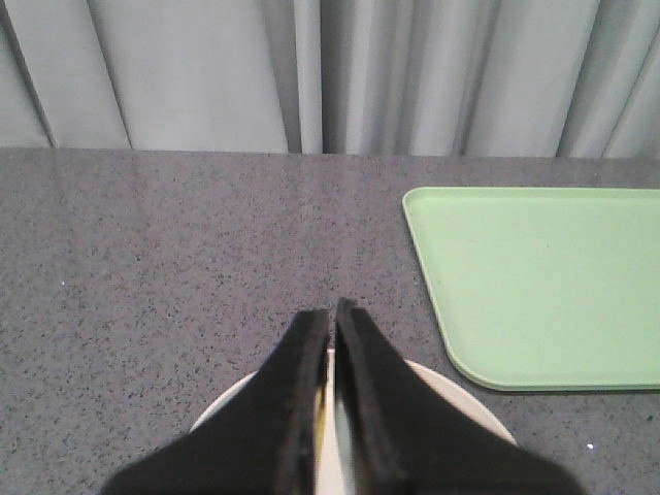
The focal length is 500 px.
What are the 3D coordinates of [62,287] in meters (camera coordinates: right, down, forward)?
(-0.222, 0.052, 0.421)

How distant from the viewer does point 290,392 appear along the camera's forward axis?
0.080m

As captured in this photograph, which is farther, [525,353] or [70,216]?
[70,216]

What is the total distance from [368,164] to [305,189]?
100 millimetres

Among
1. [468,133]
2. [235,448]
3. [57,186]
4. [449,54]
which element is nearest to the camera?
[235,448]

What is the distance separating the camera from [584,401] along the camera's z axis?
0.346m

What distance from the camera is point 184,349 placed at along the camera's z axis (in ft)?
1.220

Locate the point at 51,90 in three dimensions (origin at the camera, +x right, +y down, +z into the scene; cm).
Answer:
(-31.7, -15.2, 57.8)

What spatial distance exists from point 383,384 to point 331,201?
0.468m

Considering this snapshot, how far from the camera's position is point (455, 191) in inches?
21.90

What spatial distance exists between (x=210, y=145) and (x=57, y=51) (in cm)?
19.0

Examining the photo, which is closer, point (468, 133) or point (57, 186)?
point (57, 186)

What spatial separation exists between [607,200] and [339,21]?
36.0cm

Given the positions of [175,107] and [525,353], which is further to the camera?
[175,107]

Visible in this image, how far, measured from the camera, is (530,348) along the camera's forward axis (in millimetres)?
382

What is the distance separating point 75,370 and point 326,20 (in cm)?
43.8

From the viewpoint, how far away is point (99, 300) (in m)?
0.410

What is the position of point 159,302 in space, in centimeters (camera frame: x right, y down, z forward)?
(-13.9, 6.3, 41.0)

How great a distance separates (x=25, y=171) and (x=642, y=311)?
632 millimetres

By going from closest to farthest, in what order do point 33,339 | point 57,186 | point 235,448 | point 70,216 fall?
1. point 235,448
2. point 33,339
3. point 70,216
4. point 57,186

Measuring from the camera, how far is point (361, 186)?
57.9 centimetres

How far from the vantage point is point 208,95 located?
598mm

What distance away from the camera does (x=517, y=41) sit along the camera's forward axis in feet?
1.950
